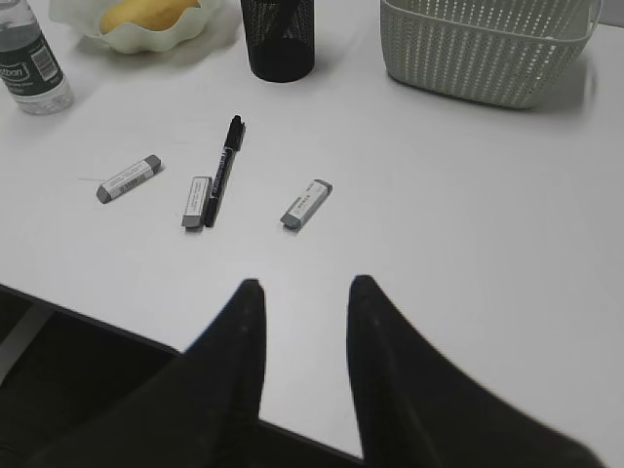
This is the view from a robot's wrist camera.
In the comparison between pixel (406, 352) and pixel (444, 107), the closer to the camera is pixel (406, 352).
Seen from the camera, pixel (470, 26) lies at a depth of 433mm.
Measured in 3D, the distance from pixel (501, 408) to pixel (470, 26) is 430mm.
